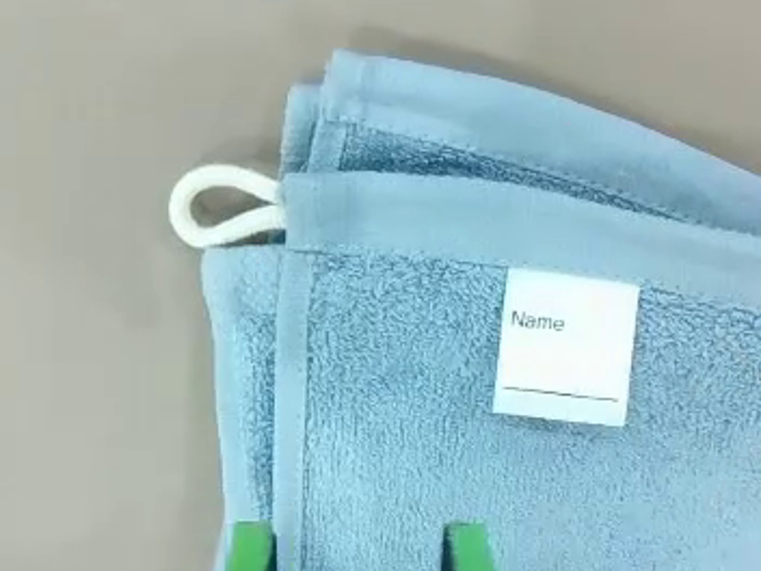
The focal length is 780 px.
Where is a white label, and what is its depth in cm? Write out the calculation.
Location: (567, 347)
Edges: (558, 419), (574, 277)
Apparent span = √((574 − 558)² + (419 − 277)²) = 143 px
Real span ≈ 3.5 cm
Distance from the camera = focal length × real span ÷ apparent span = 780 × 3.5 ÷ 143 = 19.1 cm
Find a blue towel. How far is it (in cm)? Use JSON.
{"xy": [569, 459], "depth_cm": 18.4}
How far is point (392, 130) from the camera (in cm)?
17.5
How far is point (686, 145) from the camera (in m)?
0.17
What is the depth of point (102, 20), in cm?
17.9
